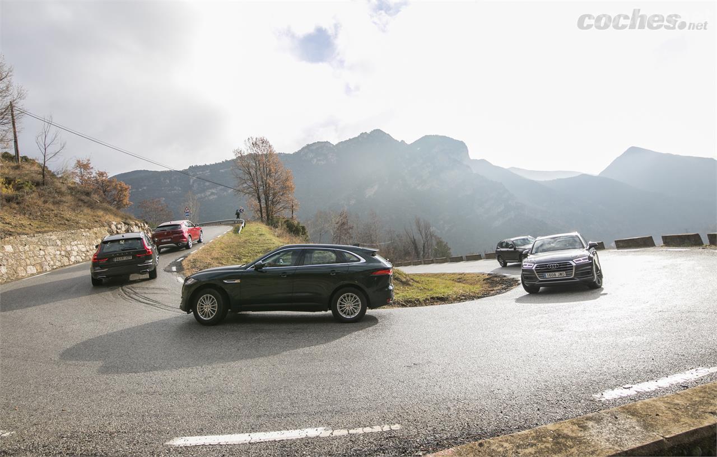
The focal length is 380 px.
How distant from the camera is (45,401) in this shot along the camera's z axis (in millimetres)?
4344

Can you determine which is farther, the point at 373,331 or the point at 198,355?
the point at 373,331

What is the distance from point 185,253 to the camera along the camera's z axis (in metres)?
22.1

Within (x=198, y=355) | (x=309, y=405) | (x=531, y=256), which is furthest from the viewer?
(x=531, y=256)

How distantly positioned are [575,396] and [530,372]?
2.53 feet

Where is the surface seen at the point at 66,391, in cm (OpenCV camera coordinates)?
(-352, 196, 462)

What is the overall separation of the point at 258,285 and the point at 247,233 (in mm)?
24785

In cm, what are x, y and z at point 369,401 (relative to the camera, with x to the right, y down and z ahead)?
(11, 176, 390)

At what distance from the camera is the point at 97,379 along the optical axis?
4.95m

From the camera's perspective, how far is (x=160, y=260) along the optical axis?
19844 mm

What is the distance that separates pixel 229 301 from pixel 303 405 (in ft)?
14.6

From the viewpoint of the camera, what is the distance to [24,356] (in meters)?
6.16

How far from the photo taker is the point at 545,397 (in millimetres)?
3768

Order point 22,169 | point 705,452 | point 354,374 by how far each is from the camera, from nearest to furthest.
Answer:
point 705,452, point 354,374, point 22,169

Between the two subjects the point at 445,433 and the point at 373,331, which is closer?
the point at 445,433

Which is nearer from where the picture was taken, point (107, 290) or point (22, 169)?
point (107, 290)

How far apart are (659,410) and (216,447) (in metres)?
3.36

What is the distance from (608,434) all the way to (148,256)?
579 inches

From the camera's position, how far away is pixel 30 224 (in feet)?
66.8

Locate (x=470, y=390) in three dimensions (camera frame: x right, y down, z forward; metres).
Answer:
(1.19, 1.73, 4.09)

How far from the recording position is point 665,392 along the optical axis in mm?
3670

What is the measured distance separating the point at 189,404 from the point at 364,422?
1935mm

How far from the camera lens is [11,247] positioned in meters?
17.3
